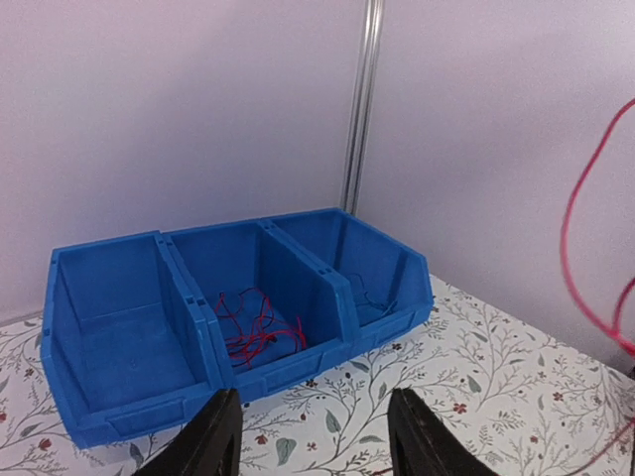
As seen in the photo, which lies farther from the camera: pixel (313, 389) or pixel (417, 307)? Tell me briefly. Ranking pixel (313, 389) and pixel (417, 307) by depth, the farther comes out as pixel (417, 307).
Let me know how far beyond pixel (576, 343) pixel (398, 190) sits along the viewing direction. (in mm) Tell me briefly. Compared with pixel (576, 343), pixel (398, 190) is farther from the lens by 249 mm.
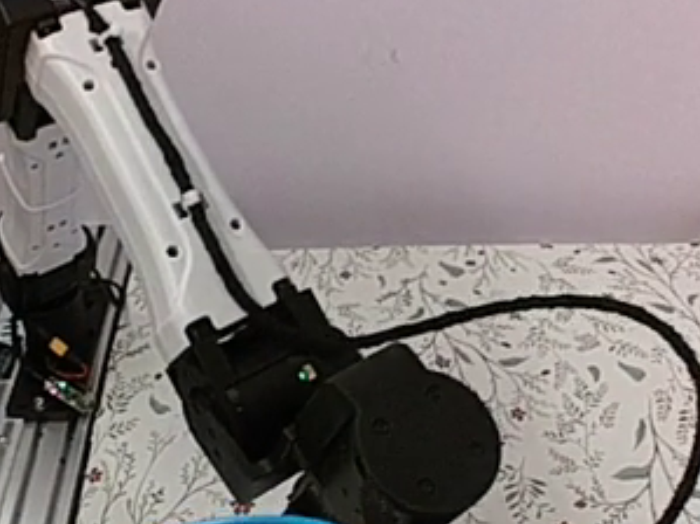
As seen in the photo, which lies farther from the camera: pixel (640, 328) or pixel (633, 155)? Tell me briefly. Ranking pixel (640, 328) and pixel (633, 155) by depth, the farther comes out as pixel (633, 155).
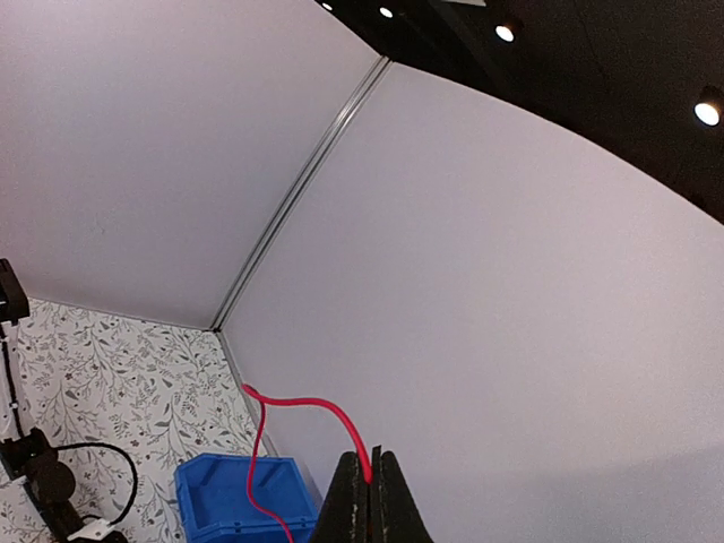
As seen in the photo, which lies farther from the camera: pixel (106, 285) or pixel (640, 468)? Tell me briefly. Ranking pixel (106, 285) and pixel (640, 468) by depth, the farther comes out as pixel (106, 285).
